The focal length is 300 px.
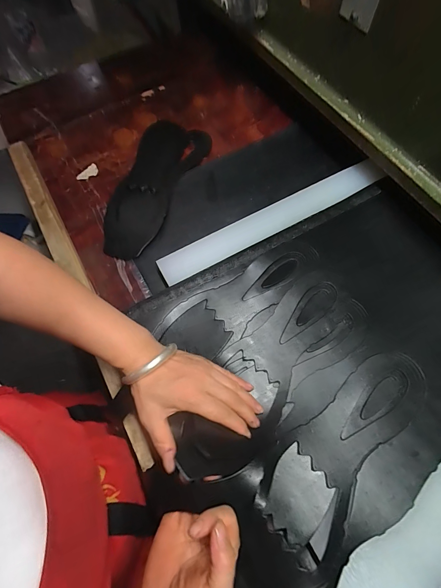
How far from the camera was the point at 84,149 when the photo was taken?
1.980 feet

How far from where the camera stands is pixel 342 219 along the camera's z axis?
473mm

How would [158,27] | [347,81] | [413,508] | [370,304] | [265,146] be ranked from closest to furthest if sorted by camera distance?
[413,508] < [370,304] < [347,81] < [265,146] < [158,27]

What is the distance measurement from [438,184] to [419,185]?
0.071 feet

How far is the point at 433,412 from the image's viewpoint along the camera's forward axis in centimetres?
35.5

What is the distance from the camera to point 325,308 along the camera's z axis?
0.413 m

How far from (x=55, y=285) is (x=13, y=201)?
88.9 cm

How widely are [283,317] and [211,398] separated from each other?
0.516ft

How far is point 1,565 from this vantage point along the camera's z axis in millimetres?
164

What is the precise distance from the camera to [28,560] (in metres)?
0.169

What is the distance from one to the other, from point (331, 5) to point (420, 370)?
532mm

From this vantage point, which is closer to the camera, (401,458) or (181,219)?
(401,458)

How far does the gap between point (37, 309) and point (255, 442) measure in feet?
0.860

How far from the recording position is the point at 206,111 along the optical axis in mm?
628

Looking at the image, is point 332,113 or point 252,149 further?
point 252,149

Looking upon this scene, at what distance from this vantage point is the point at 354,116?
479 mm

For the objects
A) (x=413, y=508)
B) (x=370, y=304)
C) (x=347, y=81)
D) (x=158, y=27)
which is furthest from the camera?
(x=158, y=27)

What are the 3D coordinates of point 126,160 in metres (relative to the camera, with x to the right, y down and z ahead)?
(-0.183, -0.259, 0.584)

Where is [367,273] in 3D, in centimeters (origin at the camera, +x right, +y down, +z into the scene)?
(21.0, -2.9, 43.0)

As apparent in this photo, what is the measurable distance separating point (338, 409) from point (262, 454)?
0.112 m

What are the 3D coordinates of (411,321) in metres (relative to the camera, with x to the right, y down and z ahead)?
(0.253, 0.037, 0.400)

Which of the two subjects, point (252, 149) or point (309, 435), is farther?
point (252, 149)

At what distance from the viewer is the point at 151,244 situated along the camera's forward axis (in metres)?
0.492
